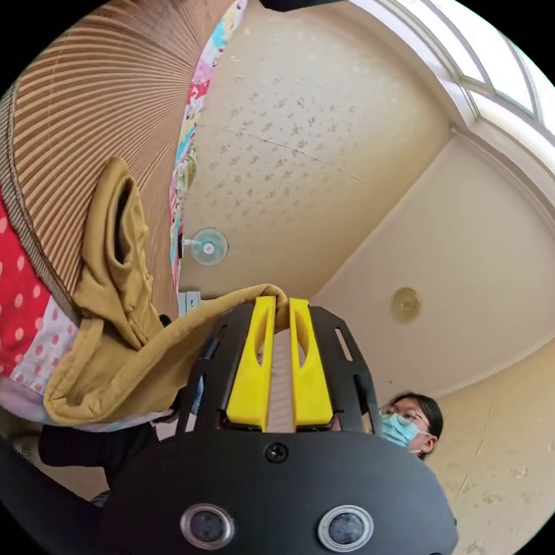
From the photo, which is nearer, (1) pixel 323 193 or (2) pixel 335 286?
(1) pixel 323 193

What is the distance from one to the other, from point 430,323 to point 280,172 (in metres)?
2.683

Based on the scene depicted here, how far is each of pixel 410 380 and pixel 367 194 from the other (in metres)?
2.766

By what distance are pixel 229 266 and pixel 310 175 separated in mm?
1774

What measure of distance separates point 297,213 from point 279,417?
3.236m

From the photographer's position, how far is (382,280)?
9.142ft

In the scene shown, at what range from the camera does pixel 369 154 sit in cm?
187.9

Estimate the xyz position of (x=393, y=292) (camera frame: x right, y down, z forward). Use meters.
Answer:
(1.768, 0.194, 2.610)

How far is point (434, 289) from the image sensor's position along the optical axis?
2061 mm

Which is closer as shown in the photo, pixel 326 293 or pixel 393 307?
pixel 393 307

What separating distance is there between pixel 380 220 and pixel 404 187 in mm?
654

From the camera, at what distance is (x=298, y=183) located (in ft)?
6.957

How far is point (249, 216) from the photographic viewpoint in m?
2.366

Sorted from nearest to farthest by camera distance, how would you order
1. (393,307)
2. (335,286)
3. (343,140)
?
(343,140)
(393,307)
(335,286)

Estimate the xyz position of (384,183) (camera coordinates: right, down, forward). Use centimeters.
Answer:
(141.2, -130.1, 221.4)

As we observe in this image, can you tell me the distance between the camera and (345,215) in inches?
102.03

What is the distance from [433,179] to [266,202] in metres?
2.315

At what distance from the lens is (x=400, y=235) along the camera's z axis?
8.215 ft

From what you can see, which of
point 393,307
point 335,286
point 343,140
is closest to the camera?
point 343,140

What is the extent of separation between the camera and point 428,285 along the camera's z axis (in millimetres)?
2139

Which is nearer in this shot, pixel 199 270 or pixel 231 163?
pixel 231 163

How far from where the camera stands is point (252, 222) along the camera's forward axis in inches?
96.40

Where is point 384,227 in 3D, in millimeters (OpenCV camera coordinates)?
(1669, -839, 2744)
